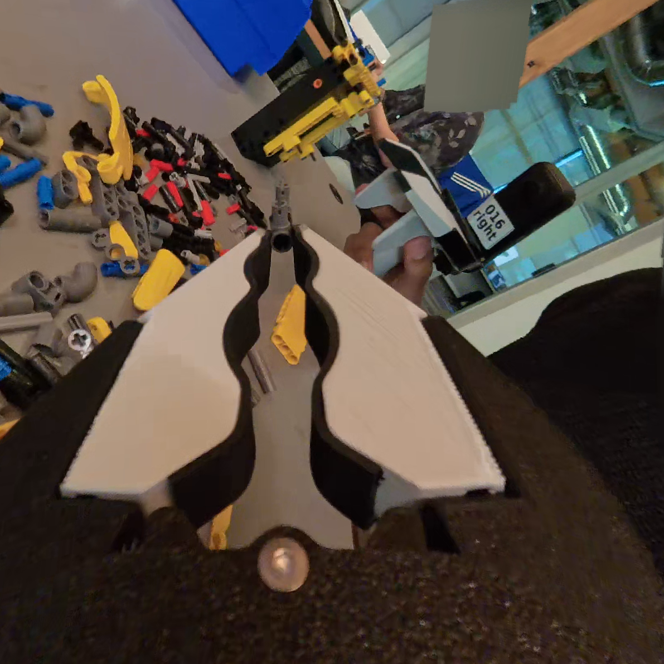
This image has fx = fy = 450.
Operator: How far off is the spot at pixel (x=365, y=106) from whoever took this picture? Use a full sentence.
Robot: Relative to the camera, the spot at pixel (x=365, y=106) sits at a depth of 35.0 cm.
Operator: Estimate the distance from the camera to the spot at pixel (x=334, y=327). Use a full sentence.
Robot: In camera coordinates, the spot at pixel (x=334, y=327) has a depth of 9.5 cm.
Operator: What's the z-distance of the small grey connector located at (x=280, y=206) from the camera? Use a full sentence.
Robot: By my estimate, the small grey connector located at (x=280, y=206) is 14.2 cm from the camera.
Operator: distance camera the spot at pixel (x=4, y=289)
Use a full sentence.
Robot: From where the picture was taken, the spot at pixel (x=4, y=289) is about 13.1 cm away.
Operator: Of the spot at pixel (x=61, y=91) and the spot at pixel (x=333, y=261), which is a longer way from the camera? Use a full sentence.
Robot: Ranking the spot at pixel (x=61, y=91) and the spot at pixel (x=333, y=261) by depth, the farther comes out as the spot at pixel (x=61, y=91).
Operator: Give the depth of the spot at pixel (x=316, y=53) relative to the camera. Use a full sentence.
Robot: The camera sees the spot at pixel (x=316, y=53) at a depth of 146.9 cm.
